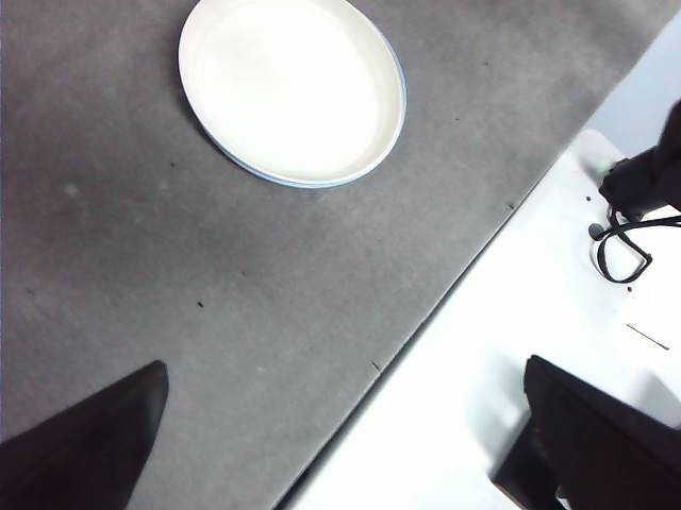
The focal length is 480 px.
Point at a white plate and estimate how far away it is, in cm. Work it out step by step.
Position in the image: (294, 84)
Edge pixels: (186, 93), (405, 93)
Apparent size = 405 - 186 = 219 px
True size ≈ 20.0 cm
Depth = focal length · true size / apparent size = 480 · 20.0 / 219 = 43.8 cm
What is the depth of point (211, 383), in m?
0.386
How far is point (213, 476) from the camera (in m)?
0.371
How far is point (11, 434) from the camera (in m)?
0.342
